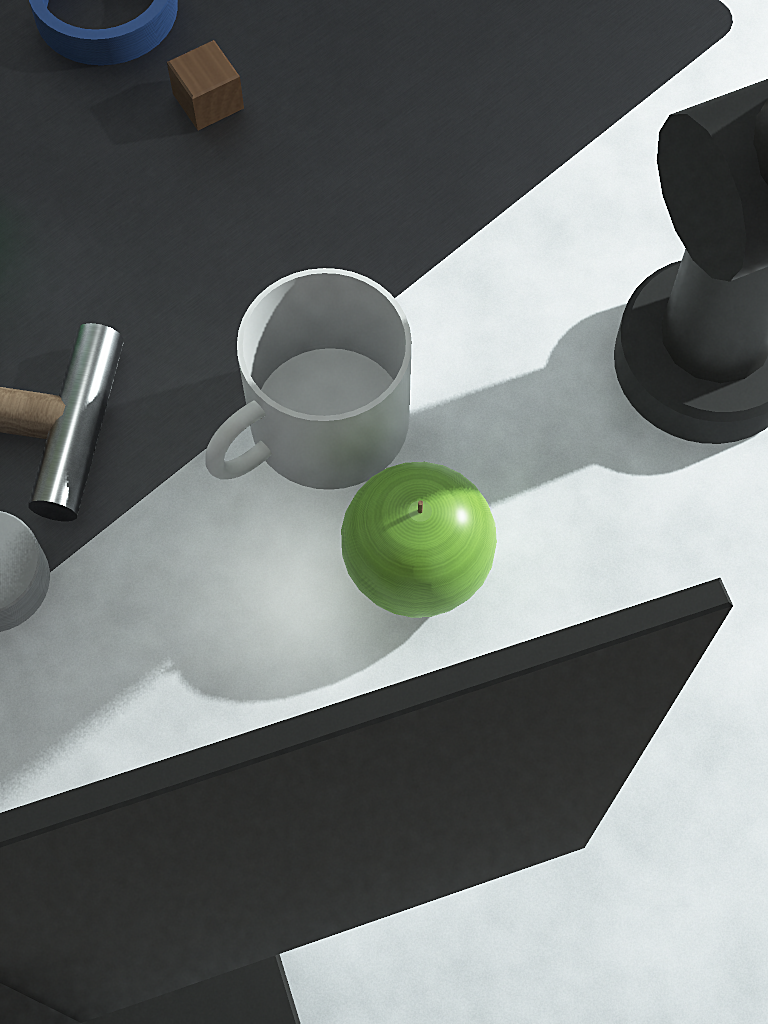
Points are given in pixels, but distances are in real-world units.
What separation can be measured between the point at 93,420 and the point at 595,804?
15.39 inches

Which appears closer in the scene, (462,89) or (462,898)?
(462,898)

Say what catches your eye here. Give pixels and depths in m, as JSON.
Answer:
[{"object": "hammer", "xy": [66, 421], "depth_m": 0.833}, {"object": "mug", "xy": [321, 371], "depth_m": 0.870}]

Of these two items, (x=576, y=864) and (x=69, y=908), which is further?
(x=576, y=864)

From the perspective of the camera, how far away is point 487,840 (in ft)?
1.858

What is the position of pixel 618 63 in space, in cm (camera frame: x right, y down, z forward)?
(14.7, -28.2, 96.2)

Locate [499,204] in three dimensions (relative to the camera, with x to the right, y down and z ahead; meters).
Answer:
(0.069, -0.185, 0.920)

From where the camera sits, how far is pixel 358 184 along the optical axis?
0.926 meters

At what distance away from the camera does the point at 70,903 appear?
1.420 feet

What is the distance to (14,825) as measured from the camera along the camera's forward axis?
358 mm

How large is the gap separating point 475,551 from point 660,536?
0.126 meters

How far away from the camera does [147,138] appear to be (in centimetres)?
93.9

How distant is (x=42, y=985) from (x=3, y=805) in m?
0.257

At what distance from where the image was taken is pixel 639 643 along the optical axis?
38.3 centimetres

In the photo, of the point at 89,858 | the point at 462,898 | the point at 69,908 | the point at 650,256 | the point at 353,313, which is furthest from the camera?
the point at 650,256

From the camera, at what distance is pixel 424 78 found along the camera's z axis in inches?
37.68

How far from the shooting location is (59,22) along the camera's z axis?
0.944 m

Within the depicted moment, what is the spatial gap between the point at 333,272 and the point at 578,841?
32.7cm
